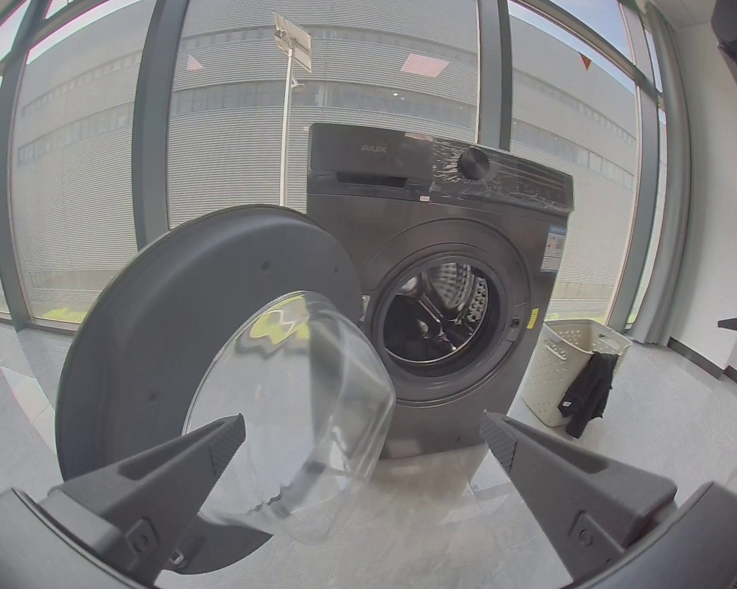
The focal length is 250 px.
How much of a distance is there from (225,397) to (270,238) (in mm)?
138

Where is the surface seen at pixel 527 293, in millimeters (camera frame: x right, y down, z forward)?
(381, -1, 552)

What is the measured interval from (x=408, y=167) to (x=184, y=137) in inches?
41.78

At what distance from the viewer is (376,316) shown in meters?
0.510

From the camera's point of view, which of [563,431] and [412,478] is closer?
[412,478]

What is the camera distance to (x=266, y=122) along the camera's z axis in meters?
0.868

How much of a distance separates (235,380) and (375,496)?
629 millimetres

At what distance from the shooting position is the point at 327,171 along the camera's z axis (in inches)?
15.25

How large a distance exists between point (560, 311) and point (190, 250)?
1937mm

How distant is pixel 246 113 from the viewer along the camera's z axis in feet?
2.749

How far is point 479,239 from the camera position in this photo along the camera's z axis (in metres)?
0.487

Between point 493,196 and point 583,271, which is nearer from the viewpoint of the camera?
point 493,196

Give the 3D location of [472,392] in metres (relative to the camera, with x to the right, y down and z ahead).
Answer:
(0.277, 0.261, 0.627)

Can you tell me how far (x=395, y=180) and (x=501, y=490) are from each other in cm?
86.5

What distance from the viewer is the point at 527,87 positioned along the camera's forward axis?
91.1 cm

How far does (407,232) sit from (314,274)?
0.777ft

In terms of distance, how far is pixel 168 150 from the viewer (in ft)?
2.702

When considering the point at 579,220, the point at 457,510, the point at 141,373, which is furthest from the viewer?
the point at 579,220

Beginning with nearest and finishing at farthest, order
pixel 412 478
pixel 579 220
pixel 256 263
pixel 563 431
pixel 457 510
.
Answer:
1. pixel 256 263
2. pixel 457 510
3. pixel 412 478
4. pixel 563 431
5. pixel 579 220

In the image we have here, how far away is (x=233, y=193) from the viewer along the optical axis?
951 mm

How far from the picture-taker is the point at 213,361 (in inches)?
6.64

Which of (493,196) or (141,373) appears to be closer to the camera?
(141,373)

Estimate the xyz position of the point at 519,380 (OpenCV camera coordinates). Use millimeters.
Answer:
(436, 249, 652)
